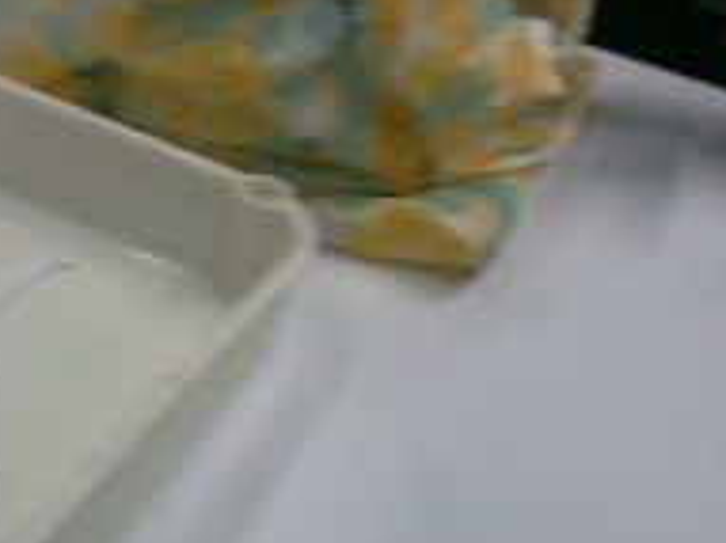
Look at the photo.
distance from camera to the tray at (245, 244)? 23.4 cm.
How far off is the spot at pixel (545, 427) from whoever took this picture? 23.7 cm.
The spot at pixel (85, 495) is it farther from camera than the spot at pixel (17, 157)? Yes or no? No.
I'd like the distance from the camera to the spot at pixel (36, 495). 17.7 cm.
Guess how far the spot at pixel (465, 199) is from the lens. 28.6 cm.
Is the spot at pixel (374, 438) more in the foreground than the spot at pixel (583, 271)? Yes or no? Yes.
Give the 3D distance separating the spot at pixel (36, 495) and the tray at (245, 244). 9.0 cm.
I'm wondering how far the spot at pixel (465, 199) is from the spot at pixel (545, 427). 8.6 cm.
